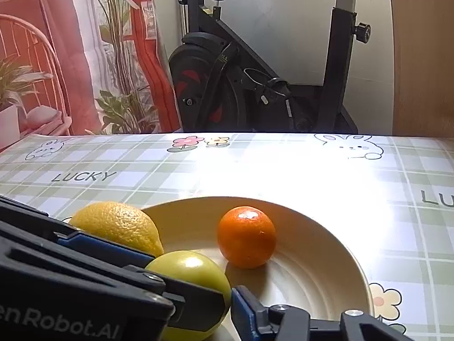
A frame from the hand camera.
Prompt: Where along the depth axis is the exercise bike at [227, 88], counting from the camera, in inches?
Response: It's about 42.7 in away.

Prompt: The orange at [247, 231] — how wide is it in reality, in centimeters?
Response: Close to 3.7 cm.

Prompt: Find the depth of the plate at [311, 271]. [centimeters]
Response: Close to 17.6 cm.

